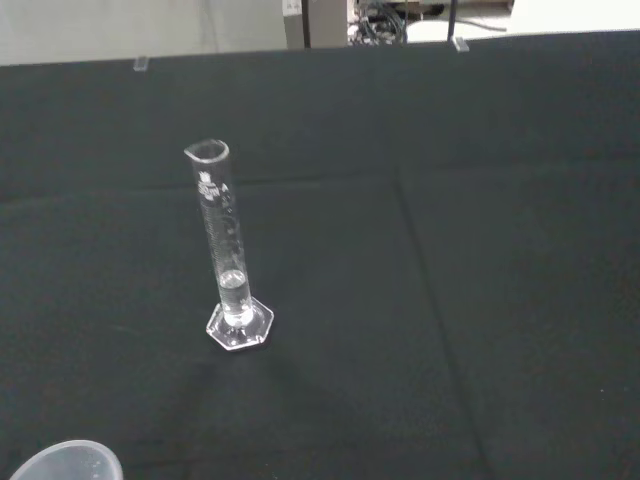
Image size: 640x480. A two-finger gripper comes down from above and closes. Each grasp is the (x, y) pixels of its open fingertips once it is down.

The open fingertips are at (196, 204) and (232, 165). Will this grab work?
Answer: Yes

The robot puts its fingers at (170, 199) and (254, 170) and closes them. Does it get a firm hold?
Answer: Yes

